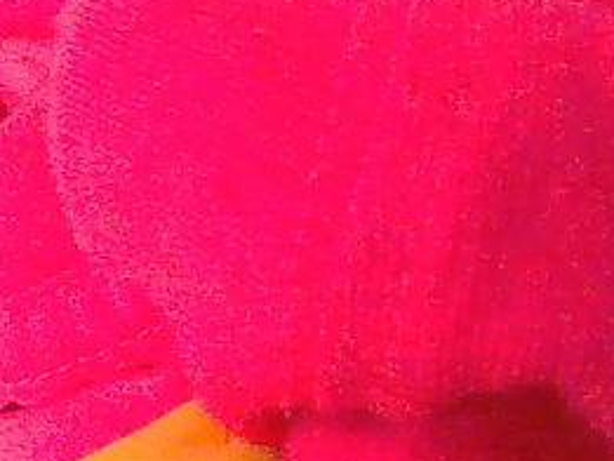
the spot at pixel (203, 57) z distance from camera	5.8 centimetres
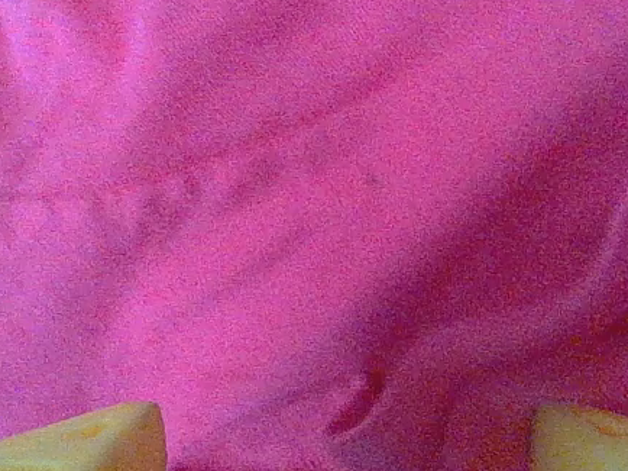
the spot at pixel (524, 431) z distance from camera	10.2 centimetres
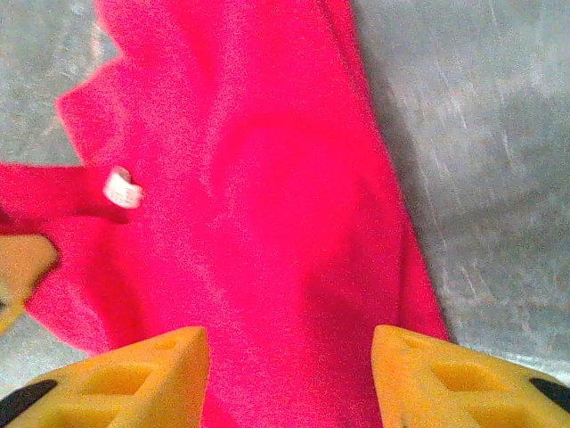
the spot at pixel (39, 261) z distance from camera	16.9 centimetres
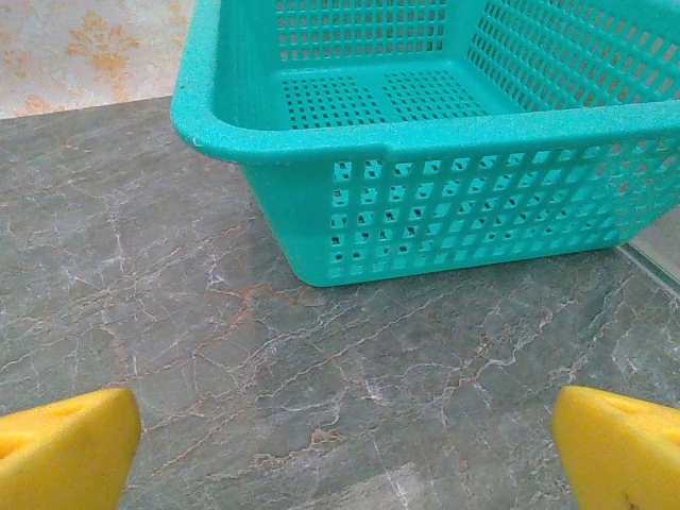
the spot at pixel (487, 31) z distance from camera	37.7 centimetres
